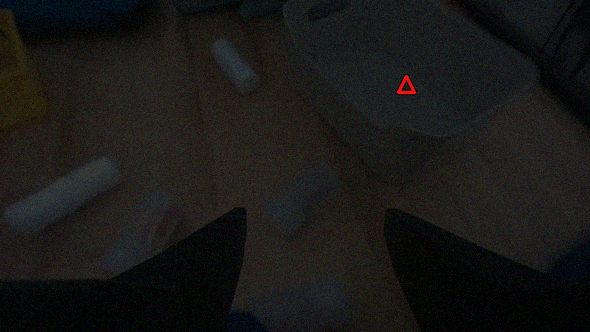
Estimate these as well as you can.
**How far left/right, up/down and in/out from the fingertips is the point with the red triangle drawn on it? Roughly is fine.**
right by 12 centimeters, then up by 3 centimeters, then forward by 26 centimeters

